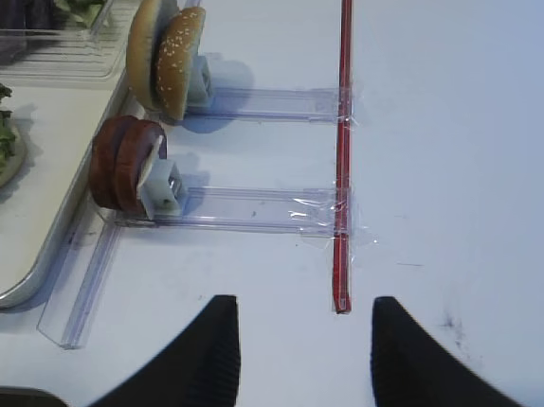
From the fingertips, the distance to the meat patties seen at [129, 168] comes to eight inches.
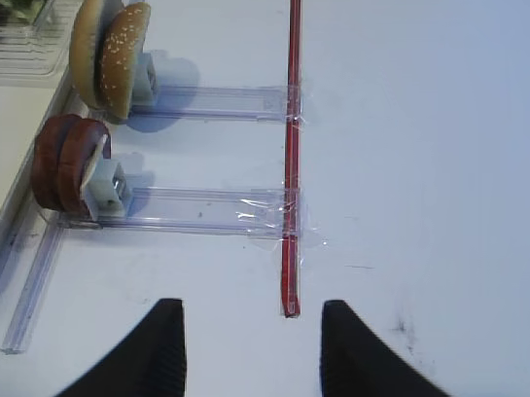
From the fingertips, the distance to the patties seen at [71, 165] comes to eight inches.
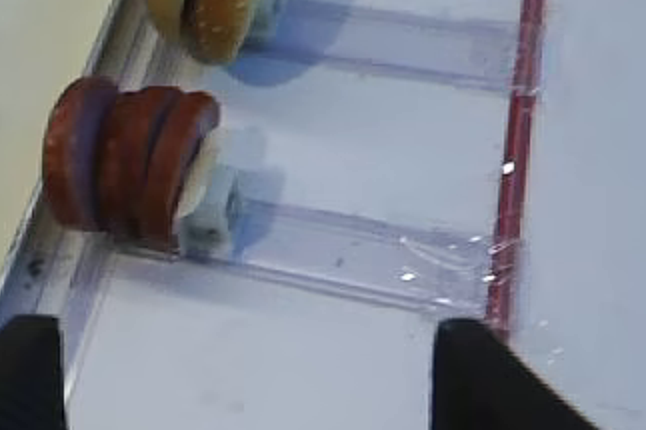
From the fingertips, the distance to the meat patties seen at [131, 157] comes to ten inches.
